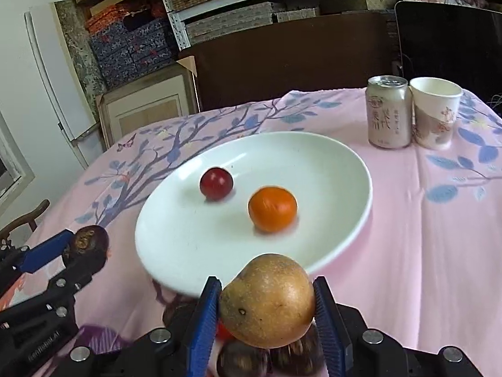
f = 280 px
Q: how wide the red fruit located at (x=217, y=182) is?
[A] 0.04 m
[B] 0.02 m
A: A
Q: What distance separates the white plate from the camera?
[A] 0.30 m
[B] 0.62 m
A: A
